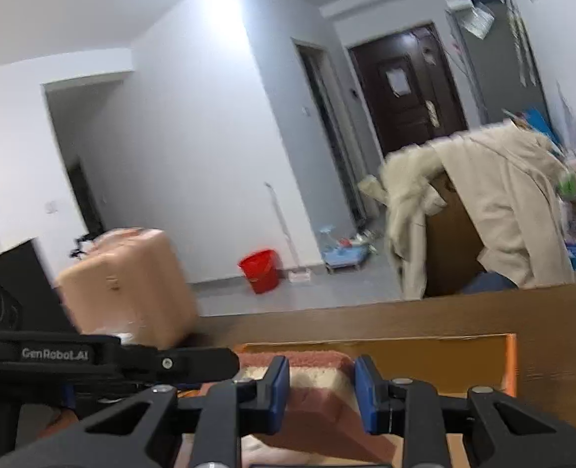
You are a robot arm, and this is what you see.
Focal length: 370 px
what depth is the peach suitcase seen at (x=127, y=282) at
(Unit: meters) 0.63
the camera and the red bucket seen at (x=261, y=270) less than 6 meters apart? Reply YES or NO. YES
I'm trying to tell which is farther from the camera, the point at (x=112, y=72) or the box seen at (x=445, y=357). point at (x=112, y=72)
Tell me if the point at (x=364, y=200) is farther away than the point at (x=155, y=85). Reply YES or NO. YES
